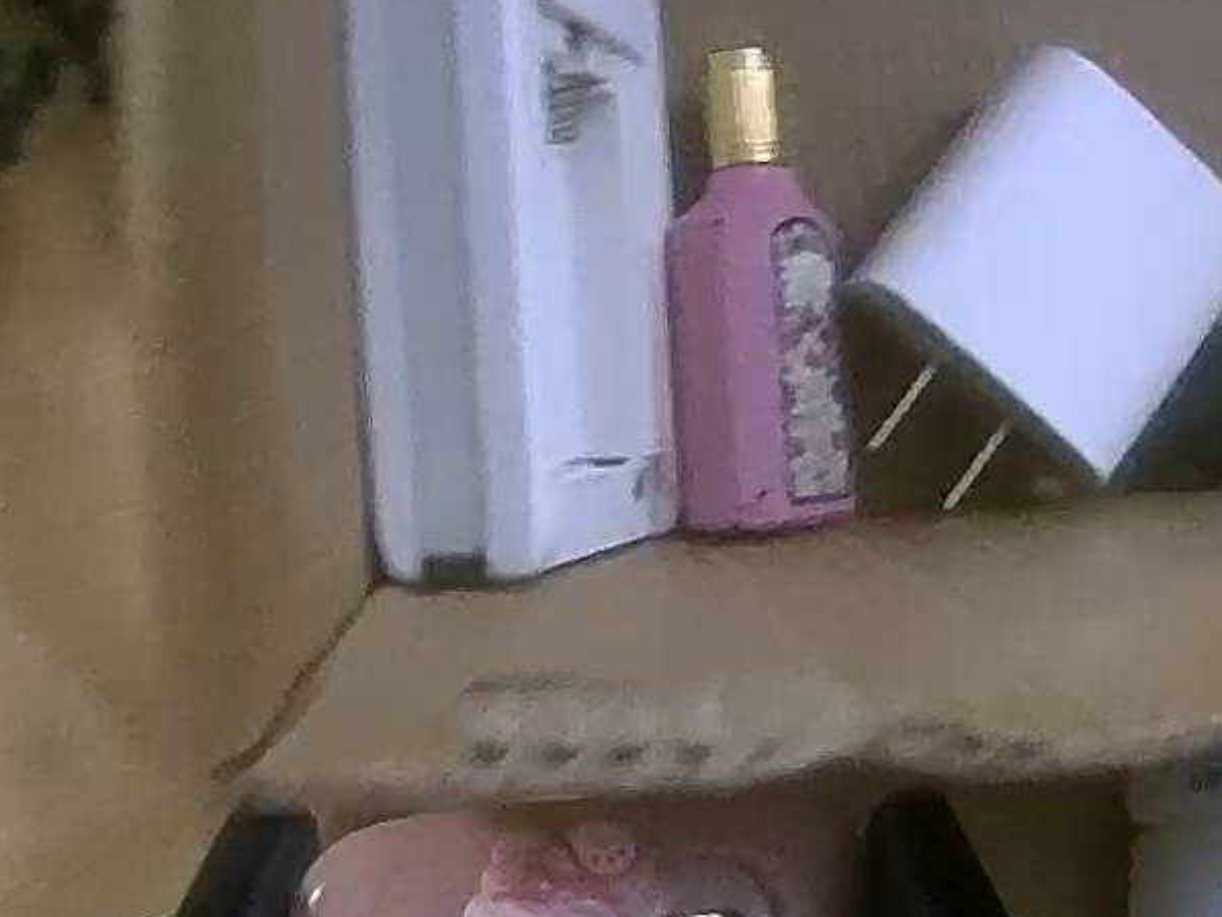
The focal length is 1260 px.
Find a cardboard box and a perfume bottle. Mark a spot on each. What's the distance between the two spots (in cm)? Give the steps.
Cardboard box: pixel (1016, 608), depth: about 10.2 cm
Perfume bottle: pixel (760, 301), depth: about 14.9 cm
Difference in the image plane: about 3.6 cm
Depth difference = 14.9 - 10.2 = 4.7 cm
Total distance = sqrt(difference in the image plane^2 + depth difference^2) = sqrt(3.6^2 + 4.7^2) = 5.9 cm
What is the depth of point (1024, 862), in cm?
14.7
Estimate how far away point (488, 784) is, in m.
0.07
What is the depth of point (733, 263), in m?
0.15
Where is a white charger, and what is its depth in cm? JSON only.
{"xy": [1057, 260], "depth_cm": 14.5}
